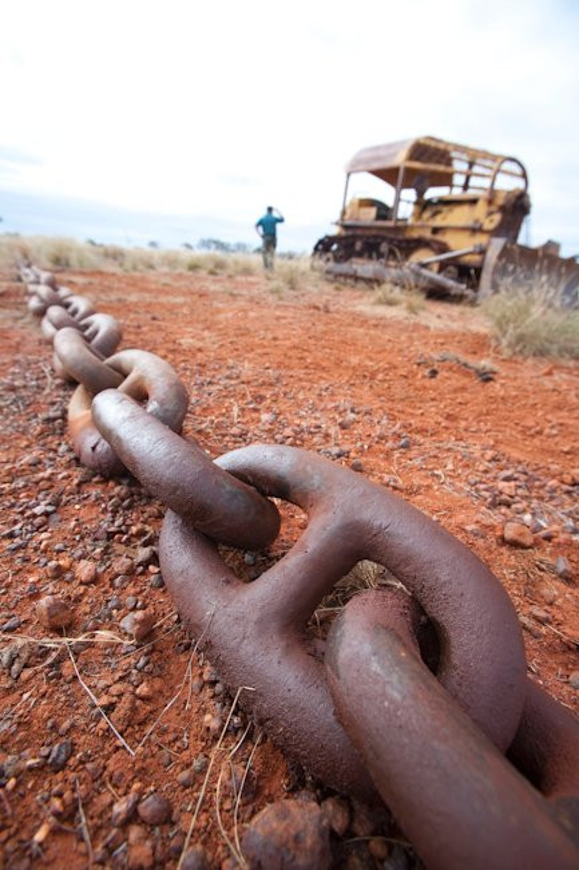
**What is the distance between the camera and the surface at 99,529?**
It's 56.0 centimetres away.

**how far away is the dry stick at 181,687 from the camera in this shot**
The camera is 42.0 centimetres from the dry stick at 181,687.

**How far away from the viewer does the dead twig at 99,707 sit?**
I'd say 39.8 centimetres.

**What depth does the camera see the surface at 392,542 at?**
Estimated at 35.7 centimetres.

**How far apart are the dead twig at 99,707 and the dry stick at 181,687 in real space, point to point?**
roughly 6.1 centimetres

